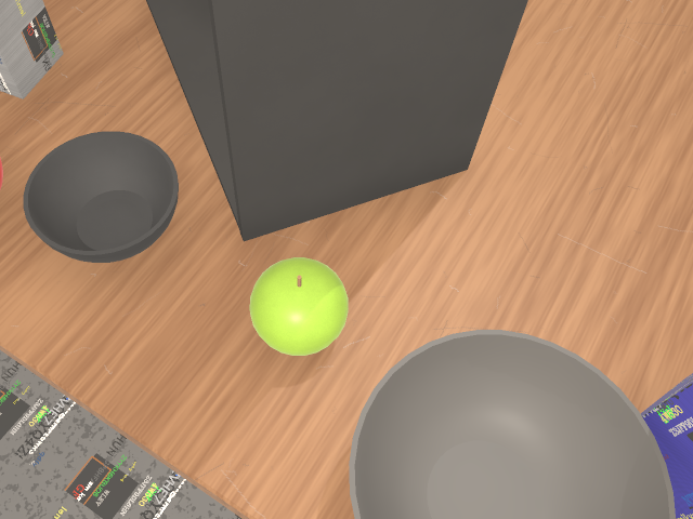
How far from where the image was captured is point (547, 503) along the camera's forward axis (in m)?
0.398

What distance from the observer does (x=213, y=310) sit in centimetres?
45.0

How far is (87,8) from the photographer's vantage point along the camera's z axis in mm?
586

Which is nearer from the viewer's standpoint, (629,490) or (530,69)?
(629,490)

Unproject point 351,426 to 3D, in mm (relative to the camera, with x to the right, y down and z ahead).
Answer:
(3, 103, 417)

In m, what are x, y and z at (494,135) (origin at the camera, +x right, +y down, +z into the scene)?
(0.117, -0.098, 0.541)

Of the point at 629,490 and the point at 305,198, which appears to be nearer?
the point at 629,490

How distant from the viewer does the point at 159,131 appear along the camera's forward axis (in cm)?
52.3

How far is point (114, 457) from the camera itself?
1.025 m

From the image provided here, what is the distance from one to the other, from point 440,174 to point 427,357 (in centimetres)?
17.4

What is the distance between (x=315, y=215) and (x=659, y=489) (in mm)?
273

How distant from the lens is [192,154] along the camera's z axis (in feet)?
1.686

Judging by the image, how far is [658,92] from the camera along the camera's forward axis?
576 millimetres

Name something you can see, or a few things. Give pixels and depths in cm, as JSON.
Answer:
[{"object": "bowl", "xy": [102, 196], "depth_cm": 48.4}]

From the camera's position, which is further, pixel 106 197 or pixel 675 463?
pixel 106 197

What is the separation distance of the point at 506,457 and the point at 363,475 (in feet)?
0.326

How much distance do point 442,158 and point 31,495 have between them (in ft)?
2.774

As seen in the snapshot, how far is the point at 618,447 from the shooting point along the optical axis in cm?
38.3
